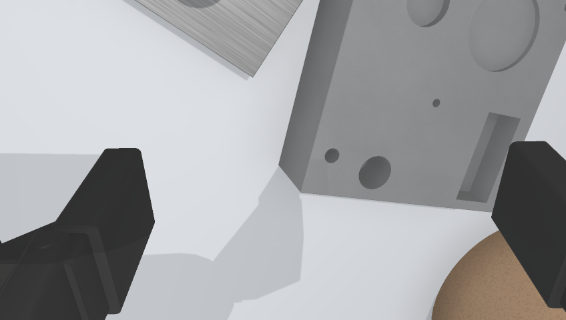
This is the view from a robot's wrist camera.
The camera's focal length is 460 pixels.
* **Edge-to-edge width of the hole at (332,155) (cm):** 0.9
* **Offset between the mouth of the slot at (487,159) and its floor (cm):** 1.7
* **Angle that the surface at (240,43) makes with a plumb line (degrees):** 90
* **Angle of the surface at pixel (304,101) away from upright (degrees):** 0
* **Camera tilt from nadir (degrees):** 28
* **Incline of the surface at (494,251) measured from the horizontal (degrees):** 75
